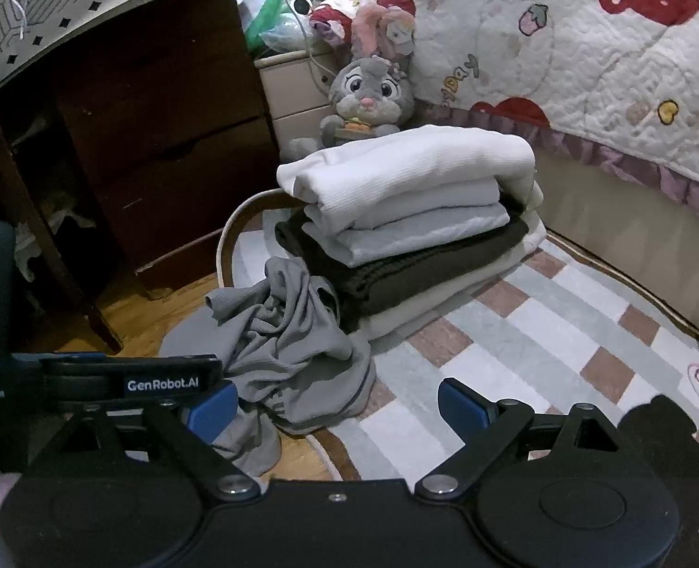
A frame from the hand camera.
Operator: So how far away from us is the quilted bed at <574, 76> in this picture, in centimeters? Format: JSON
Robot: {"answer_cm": 40.3}
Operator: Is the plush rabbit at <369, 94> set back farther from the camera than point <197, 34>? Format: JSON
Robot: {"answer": true}
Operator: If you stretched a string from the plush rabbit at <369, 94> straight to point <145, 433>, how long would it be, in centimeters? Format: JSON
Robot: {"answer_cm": 79.6}
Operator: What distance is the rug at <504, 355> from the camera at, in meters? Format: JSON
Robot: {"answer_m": 0.408}
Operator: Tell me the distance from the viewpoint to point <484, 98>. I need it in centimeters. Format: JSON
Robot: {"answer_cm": 59.8}
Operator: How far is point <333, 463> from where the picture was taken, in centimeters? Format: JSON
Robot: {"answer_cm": 33.3}
